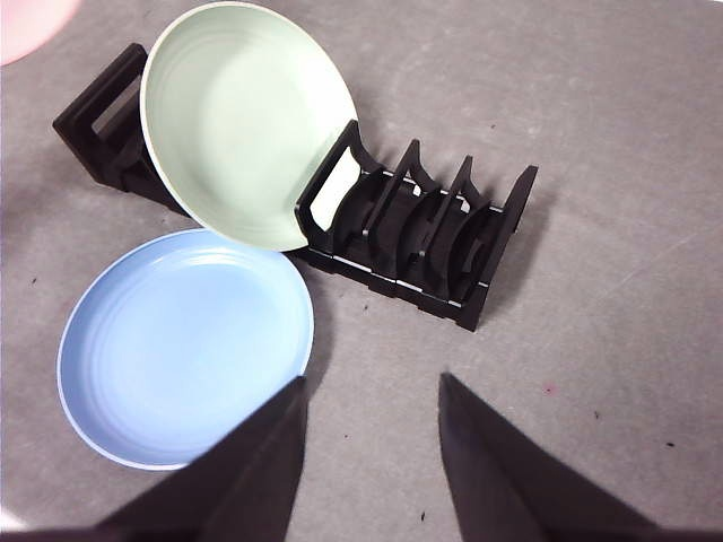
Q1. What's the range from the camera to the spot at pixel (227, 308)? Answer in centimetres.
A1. about 43.2 cm

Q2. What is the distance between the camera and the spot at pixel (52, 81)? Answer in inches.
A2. about 23.1 in

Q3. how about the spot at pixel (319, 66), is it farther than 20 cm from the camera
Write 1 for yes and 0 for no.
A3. 1

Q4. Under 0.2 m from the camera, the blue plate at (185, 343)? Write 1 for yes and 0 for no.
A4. 0

